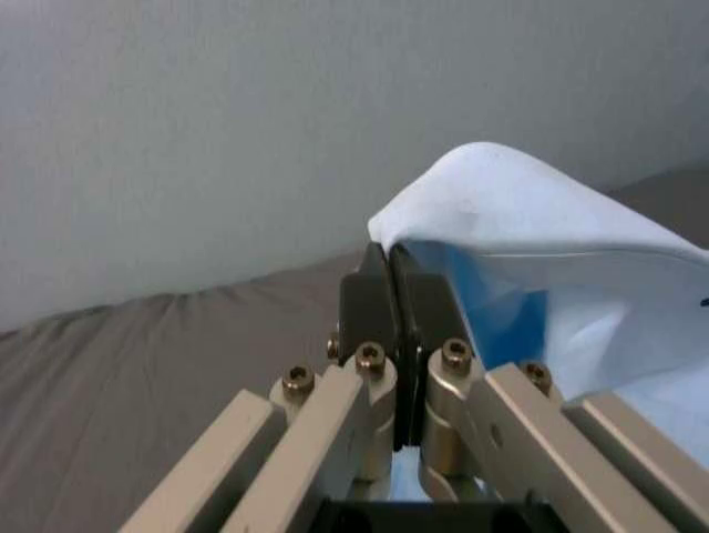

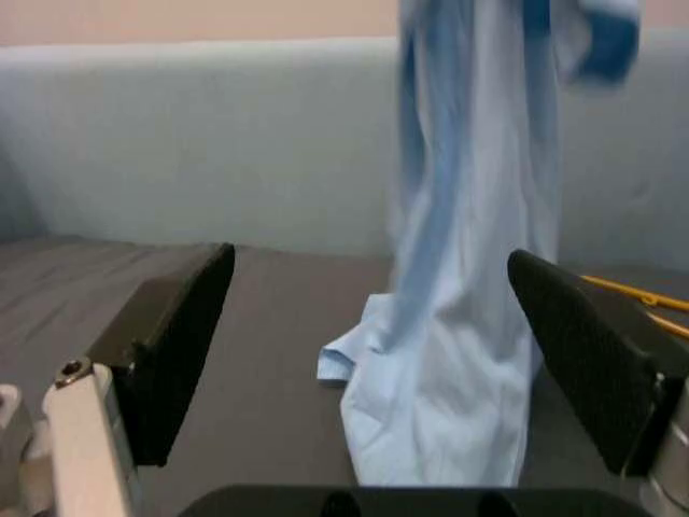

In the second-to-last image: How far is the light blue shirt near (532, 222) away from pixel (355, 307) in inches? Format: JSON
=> {"estimate_in": 3.3}
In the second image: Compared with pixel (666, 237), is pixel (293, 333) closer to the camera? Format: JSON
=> {"estimate": true}
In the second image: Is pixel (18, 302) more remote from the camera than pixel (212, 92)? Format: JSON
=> {"estimate": false}
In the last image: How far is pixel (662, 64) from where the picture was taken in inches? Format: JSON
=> {"estimate_in": 27.2}
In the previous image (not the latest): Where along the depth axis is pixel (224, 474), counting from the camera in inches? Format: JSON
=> {"estimate_in": 2.5}
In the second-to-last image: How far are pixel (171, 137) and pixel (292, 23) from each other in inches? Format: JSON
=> {"estimate_in": 7.9}
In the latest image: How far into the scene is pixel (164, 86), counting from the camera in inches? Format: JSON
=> {"estimate_in": 33.2}
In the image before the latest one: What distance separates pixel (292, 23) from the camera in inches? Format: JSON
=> {"estimate_in": 17.1}
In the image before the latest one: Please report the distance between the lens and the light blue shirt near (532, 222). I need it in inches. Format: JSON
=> {"estimate_in": 5.8}
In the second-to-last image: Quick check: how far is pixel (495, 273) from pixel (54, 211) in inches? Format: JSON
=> {"estimate_in": 24.8}
